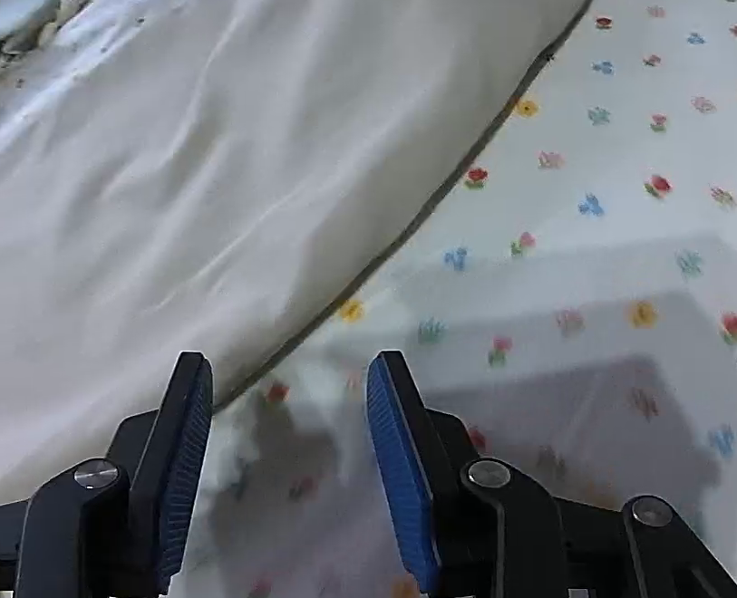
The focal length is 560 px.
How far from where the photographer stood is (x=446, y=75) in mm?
159

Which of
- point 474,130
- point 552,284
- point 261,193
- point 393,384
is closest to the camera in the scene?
point 393,384

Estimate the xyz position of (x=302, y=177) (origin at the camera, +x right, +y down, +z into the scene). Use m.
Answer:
(-0.021, -0.039, 0.177)

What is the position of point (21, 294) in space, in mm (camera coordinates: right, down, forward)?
(-153, 2, 216)

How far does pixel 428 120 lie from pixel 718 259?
0.302ft

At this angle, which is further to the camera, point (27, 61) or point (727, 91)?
point (27, 61)

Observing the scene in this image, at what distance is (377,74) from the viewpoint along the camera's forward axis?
168 millimetres

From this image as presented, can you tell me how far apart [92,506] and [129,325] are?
0.417 ft

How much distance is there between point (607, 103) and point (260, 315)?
0.124 meters

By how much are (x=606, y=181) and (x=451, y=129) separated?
48 mm

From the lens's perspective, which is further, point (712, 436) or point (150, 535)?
point (712, 436)

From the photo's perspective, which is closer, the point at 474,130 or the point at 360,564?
the point at 360,564

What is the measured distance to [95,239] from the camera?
212mm

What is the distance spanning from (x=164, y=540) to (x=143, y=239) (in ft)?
0.506

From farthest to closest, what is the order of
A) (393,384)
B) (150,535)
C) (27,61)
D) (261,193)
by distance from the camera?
(27,61)
(261,193)
(393,384)
(150,535)

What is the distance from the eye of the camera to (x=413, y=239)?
0.161 meters

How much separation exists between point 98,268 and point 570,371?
17.4 centimetres

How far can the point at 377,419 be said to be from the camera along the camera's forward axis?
0.352 feet

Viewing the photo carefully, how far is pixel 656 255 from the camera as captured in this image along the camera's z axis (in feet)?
0.438

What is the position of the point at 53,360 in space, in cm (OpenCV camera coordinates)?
(-11.8, 2.6, 18.9)

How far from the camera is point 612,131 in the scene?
0.154 metres

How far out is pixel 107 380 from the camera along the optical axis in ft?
0.567

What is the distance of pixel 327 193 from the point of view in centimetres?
15.8
